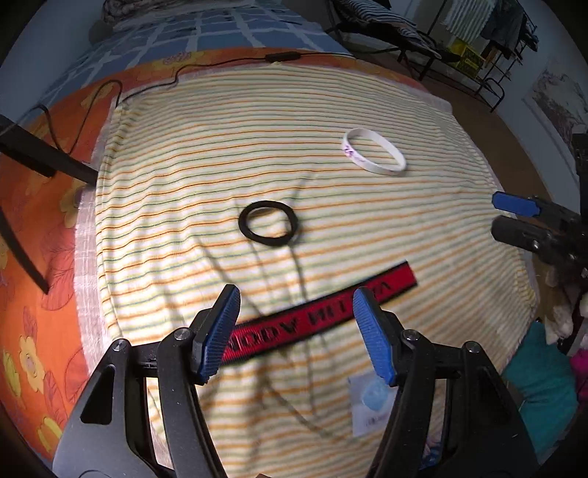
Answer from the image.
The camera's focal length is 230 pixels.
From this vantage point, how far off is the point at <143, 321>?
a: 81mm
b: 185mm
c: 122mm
c
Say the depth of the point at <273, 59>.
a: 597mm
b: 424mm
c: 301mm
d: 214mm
c
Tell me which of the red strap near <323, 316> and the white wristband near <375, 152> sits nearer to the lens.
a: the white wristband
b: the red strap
b
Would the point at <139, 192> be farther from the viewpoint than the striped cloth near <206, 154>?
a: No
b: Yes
a
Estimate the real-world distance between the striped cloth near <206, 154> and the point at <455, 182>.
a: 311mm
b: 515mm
a
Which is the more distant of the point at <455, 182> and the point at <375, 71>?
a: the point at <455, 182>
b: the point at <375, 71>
b
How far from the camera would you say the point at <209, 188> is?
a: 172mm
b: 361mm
a
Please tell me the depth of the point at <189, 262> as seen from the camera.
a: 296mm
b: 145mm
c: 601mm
b
